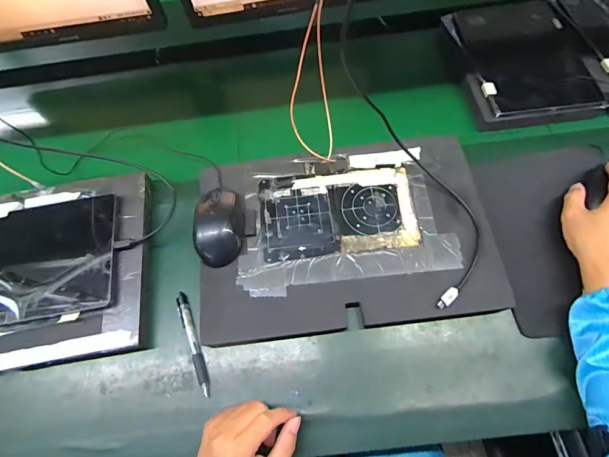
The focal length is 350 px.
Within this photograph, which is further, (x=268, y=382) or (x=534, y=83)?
(x=534, y=83)

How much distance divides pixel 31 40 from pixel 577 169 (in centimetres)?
95.3

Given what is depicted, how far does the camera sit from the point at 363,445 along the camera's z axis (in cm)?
39.5

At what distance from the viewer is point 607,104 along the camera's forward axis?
1.722 feet

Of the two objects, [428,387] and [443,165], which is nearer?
[428,387]

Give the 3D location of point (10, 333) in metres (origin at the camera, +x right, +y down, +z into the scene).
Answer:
(-0.366, 0.130, 0.429)

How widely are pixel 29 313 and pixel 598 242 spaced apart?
70.2cm

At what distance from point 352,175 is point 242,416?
1.099 ft

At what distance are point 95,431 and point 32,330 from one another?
0.484 feet

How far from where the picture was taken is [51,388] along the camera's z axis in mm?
434

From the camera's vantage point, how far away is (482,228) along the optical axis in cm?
45.7

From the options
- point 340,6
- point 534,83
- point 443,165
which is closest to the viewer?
point 443,165

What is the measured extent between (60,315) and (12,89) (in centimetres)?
52.0

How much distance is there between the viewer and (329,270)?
452 millimetres

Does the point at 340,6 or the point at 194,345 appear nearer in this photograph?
the point at 194,345

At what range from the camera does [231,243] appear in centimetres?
46.0

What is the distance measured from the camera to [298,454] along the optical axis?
1.318 ft

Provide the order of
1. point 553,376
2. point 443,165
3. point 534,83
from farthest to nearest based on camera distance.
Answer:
1. point 534,83
2. point 443,165
3. point 553,376

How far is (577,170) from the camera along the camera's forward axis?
53.4cm

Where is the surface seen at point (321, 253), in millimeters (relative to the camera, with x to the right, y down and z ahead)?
(22, 34, 463)

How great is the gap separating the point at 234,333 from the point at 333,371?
13.2cm

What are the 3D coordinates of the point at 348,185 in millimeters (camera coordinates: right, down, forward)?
(63, -62, 499)

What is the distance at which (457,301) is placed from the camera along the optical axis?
42.0 centimetres
